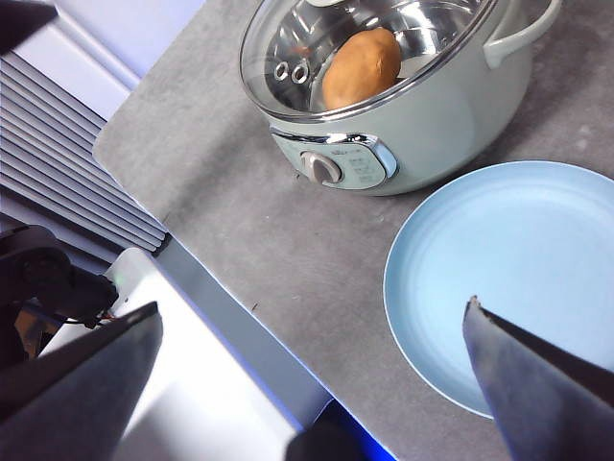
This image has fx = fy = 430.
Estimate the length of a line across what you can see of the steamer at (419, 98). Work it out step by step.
True span ≈ 23.2 cm
Opposite edges: (250, 98), (522, 98)
Span in the image = 522 − 250 = 272 px
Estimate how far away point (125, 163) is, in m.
0.708
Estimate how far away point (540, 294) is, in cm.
32.5
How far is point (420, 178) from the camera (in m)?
0.378
